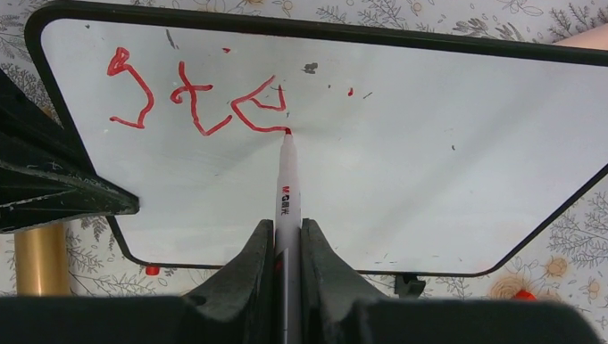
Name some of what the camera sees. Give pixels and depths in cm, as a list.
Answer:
- white marker (287, 195): 14.5 cm
- whiteboard (408, 168): 22.1 cm

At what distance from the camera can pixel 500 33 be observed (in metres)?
0.37

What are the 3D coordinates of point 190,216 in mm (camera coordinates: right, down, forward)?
(-74, 29, 247)

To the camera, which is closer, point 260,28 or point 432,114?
point 260,28

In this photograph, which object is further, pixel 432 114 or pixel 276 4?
pixel 276 4

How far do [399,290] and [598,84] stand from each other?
220mm

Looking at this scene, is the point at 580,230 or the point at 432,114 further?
the point at 580,230

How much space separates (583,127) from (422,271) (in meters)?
0.17

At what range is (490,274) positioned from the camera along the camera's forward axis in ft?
1.19

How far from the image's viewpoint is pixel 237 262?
0.10 metres

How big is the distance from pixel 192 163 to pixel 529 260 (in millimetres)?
328

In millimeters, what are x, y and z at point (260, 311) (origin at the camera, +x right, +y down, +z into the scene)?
(-9, 29, 80)

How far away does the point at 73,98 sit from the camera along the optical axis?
0.566 feet

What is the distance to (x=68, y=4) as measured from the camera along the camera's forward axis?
14.2cm

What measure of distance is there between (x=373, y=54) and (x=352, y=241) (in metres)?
0.15

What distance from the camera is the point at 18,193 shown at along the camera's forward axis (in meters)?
0.20

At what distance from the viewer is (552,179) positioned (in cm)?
22.9

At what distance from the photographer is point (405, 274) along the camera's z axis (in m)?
0.33
